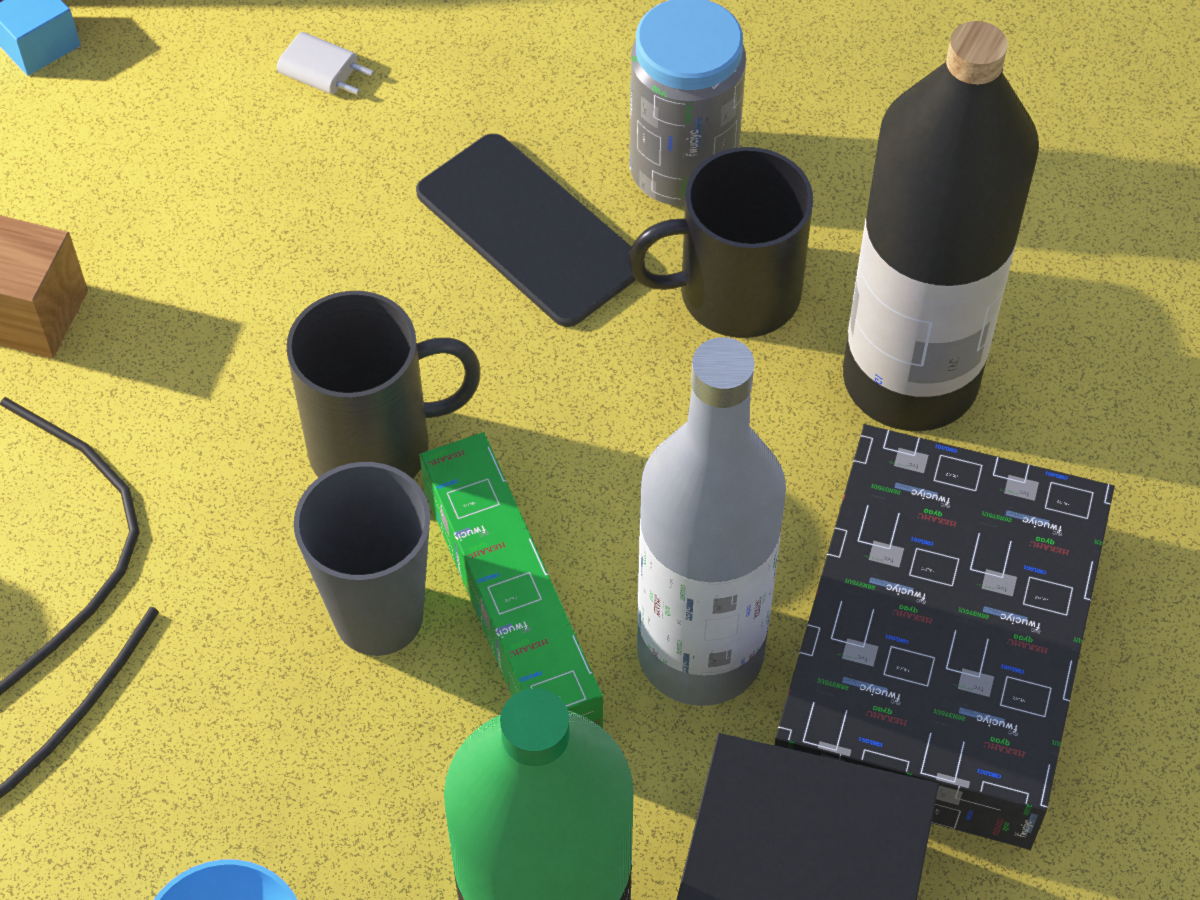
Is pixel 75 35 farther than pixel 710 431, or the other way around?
pixel 75 35

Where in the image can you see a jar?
[683,93]

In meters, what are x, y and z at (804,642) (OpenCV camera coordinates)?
(0.116, 0.109, 1.307)

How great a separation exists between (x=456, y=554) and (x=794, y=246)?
0.926 feet

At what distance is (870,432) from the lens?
4.532 feet

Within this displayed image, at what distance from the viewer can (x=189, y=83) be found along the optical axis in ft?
5.255

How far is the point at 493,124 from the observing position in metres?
1.582

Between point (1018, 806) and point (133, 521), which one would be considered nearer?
point (1018, 806)

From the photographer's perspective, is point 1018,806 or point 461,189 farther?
point 461,189

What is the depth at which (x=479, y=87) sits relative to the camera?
5.247 feet

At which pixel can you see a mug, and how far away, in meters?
(730, 270), 1.428 meters

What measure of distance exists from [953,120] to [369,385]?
421 mm

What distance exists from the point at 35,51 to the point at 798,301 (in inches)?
21.95

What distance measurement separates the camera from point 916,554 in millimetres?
1337

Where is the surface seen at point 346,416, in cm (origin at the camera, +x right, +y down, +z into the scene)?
(-14.8, -2.0, 134.6)

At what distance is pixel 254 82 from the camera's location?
1602 millimetres

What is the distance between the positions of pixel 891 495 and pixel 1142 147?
0.372m

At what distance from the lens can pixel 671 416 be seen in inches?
57.30

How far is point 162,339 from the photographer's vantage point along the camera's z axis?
4.879ft
